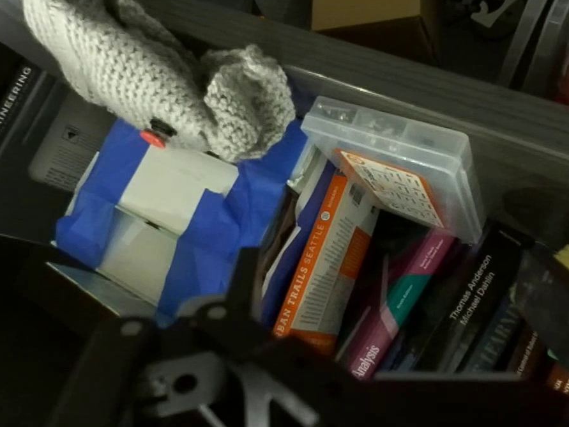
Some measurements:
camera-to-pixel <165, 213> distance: 383 mm
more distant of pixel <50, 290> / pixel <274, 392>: Pixel <50, 290>
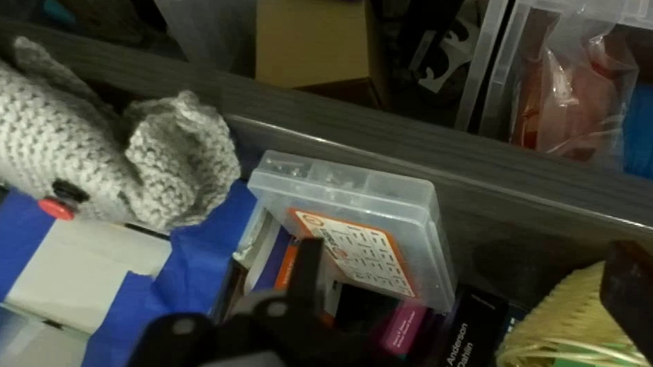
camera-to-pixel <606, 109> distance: 355 mm
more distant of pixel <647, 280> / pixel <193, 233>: Pixel <193, 233>
